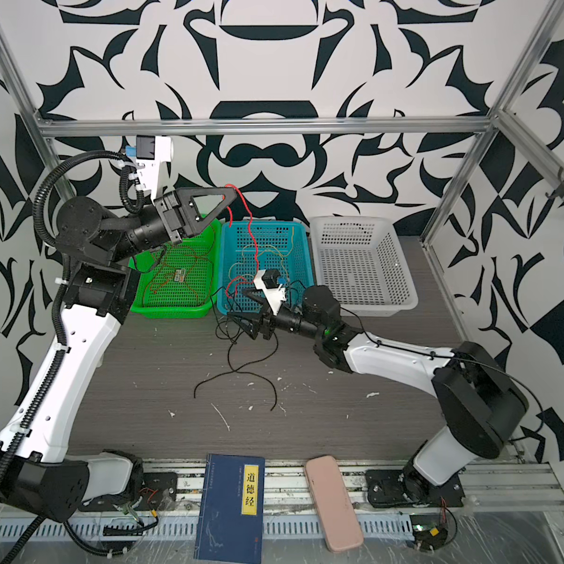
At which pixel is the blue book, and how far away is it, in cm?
(230, 529), 69.8 cm
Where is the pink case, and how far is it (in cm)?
(342, 530), 69.3 cm
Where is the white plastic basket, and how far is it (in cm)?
(362, 265), 116.3 cm
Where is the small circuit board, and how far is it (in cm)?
(426, 529), 72.3 cm
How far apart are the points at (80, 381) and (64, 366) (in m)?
0.030
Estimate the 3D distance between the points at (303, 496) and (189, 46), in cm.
102.9
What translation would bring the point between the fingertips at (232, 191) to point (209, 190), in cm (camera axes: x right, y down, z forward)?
-3.2, 0.0, -1.0
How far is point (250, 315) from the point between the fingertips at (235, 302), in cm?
7.9
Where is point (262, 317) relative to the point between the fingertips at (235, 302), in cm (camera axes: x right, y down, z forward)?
5.8, 2.3, -6.9
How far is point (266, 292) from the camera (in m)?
0.707
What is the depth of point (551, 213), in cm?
79.3
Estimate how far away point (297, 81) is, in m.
0.887
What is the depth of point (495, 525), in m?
0.715
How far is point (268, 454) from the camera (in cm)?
80.8
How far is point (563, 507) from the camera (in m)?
0.739
